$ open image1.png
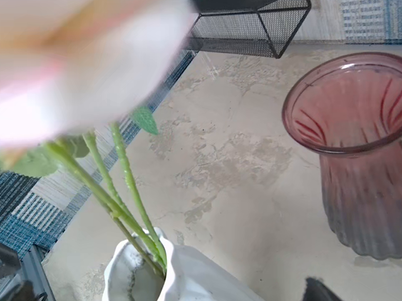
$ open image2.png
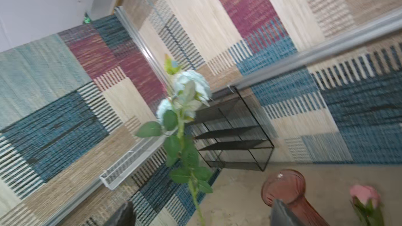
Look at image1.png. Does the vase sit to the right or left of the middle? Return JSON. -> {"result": "right"}
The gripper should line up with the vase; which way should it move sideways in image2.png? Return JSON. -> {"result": "right"}
